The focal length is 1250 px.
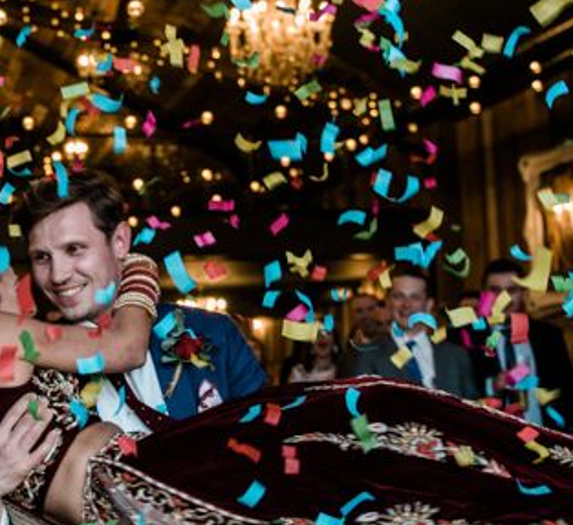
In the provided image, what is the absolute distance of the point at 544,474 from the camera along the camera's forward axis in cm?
178

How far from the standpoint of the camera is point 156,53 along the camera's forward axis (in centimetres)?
1459

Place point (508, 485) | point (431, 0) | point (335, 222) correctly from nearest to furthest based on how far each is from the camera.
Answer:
point (508, 485) < point (431, 0) < point (335, 222)

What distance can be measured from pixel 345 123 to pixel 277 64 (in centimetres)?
607

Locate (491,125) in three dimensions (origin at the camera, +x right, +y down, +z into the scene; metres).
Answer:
(1.99, -1.34, 12.56)

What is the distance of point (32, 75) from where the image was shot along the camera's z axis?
52.5ft

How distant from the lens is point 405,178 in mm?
14371

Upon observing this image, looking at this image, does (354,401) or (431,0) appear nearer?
(354,401)

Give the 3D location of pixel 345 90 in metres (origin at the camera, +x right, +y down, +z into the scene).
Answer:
(0.63, -1.88, 13.83)

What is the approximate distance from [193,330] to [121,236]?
202 millimetres

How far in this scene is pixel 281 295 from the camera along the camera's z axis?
1708cm

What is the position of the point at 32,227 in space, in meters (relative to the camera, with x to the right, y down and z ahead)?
(-0.42, -0.06, 2.02)

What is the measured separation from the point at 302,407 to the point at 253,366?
0.35 metres

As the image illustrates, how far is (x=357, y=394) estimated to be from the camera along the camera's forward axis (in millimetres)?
1839

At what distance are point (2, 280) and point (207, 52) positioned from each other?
13022 mm

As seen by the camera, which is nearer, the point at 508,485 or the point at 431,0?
the point at 508,485

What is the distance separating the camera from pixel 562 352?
531cm

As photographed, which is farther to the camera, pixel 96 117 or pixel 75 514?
pixel 96 117

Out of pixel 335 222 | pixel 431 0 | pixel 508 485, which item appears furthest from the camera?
pixel 335 222

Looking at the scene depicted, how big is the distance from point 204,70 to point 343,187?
7.25 ft

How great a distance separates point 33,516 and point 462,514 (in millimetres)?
636

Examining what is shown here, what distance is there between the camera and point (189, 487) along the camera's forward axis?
1.81 metres

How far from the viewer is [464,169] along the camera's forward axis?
13.1 meters
